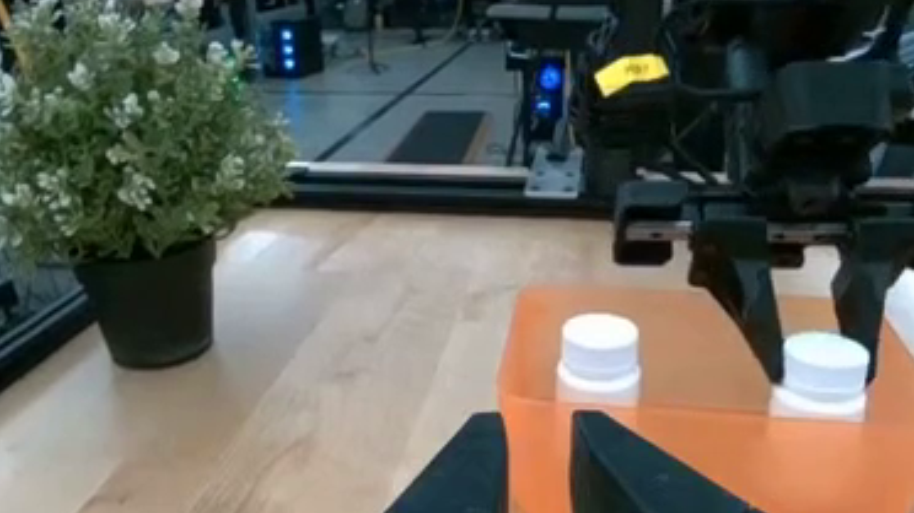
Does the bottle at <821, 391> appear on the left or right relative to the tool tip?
Right

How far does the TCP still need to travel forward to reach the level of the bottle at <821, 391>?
Approximately 20.8 centimeters

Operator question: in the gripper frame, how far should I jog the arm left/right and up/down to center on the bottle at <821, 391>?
Right: 14.4 centimeters and down: 9.7 centimeters

